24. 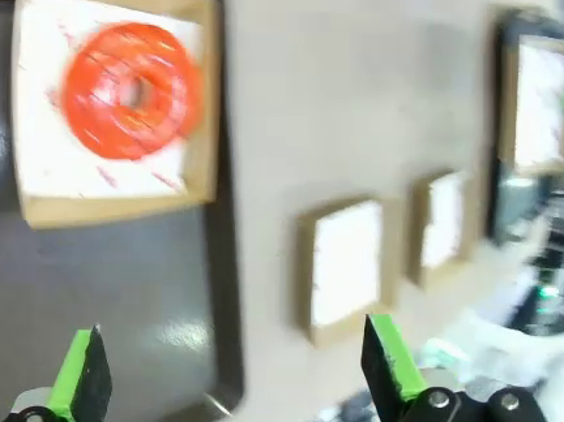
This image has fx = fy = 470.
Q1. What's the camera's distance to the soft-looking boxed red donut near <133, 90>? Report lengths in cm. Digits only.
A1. 27.4

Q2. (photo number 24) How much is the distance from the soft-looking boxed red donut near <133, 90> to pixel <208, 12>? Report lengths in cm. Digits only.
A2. 7.8

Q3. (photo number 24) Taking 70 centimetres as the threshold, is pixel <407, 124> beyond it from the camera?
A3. No

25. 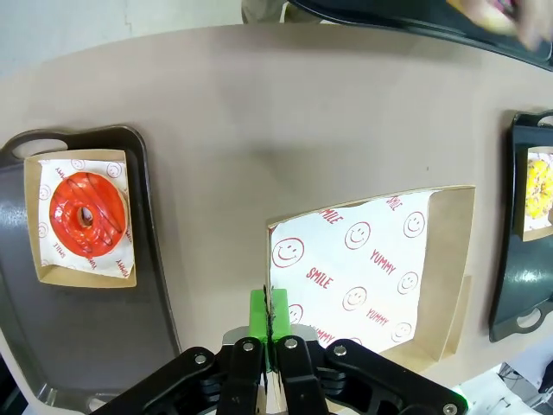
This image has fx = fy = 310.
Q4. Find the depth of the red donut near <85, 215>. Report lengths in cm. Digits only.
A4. 28.2

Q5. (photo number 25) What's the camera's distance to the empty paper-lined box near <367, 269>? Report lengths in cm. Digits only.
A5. 18.3

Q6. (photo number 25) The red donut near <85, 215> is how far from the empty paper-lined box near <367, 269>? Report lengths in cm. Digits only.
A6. 27.4

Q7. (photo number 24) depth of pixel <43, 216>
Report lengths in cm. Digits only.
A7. 26.0

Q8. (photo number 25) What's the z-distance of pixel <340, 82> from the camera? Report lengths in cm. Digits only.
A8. 33.0

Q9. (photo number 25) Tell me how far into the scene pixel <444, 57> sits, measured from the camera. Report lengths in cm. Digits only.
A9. 34.1

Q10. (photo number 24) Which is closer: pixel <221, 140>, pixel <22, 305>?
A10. pixel <22, 305>

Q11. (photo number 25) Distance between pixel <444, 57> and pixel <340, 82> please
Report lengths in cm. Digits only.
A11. 16.4

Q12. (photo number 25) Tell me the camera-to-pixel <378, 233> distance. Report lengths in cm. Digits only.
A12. 18.0

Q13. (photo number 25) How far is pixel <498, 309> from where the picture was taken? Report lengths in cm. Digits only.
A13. 43.2

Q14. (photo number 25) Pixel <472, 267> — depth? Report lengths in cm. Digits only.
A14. 40.7

